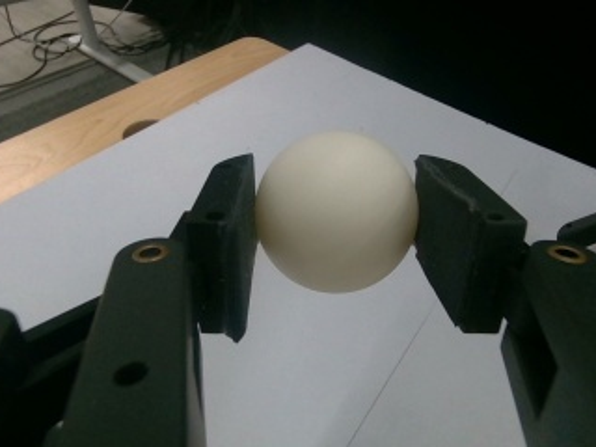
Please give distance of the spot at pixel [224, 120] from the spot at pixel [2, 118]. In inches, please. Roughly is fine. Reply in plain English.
The spot at pixel [2, 118] lies at a distance from the spot at pixel [224, 120] of about 60in.

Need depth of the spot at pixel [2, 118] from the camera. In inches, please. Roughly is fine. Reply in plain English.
The spot at pixel [2, 118] is at a depth of 59in.

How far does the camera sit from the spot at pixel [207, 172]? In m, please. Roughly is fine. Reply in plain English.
The spot at pixel [207, 172] is at a depth of 0.36m.

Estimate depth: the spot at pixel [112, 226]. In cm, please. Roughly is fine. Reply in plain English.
The spot at pixel [112, 226] has a depth from the camera of 31cm.

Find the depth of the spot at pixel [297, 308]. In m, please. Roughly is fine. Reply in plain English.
The spot at pixel [297, 308] has a depth from the camera of 0.27m.

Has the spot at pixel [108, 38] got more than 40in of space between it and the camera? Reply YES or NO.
YES

